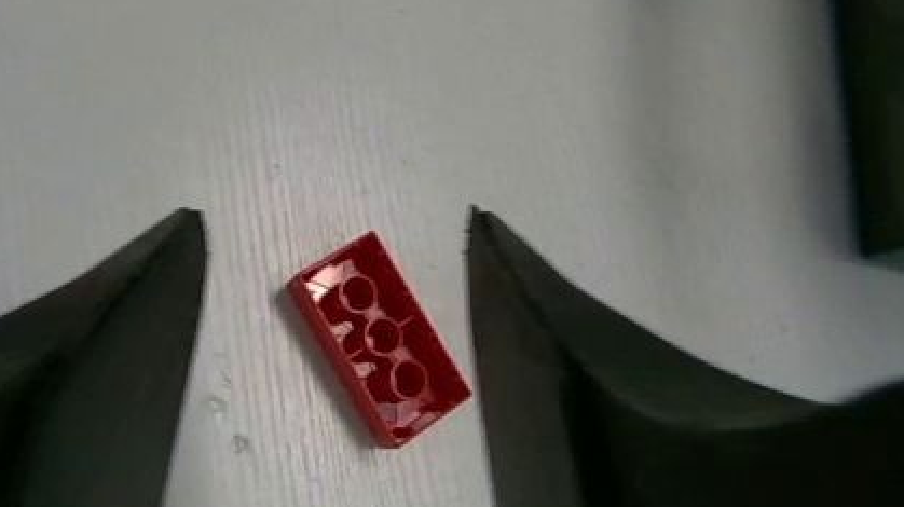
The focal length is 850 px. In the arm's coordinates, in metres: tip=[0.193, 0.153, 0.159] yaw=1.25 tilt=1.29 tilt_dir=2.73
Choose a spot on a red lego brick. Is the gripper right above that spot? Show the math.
Red lego brick: pixel (391, 361)
Going straight down, the gripper lands at: (215, 349)
Offset right in the picture ≈ 0.056 m
Offset up in the picture ≈ -0.004 m
Picture right, in the arm's axes = (cos(yaw), sin(yaw)) = (cos(1.25), sin(1.25)) = (0.315, 0.949)
Picture up, in the arm's axes = (-sin(yaw), cos(yaw)) = (-0.949, 0.315)
Move = offset right * picture right + offset up * picture up = 0.056 * (0.315, 0.949) + (-0.004) * (-0.949, 0.315) = (0.021, 0.052) m
Goal = tip + move = (0.193, 0.153) + (0.021, 0.052) = (0.214, 0.205) m
Distance to move = sqrt(0.021^2 + 0.052^2) = 0.056 m
Lined up (within 0.02 m)? 0.056 >= 0.02, so no
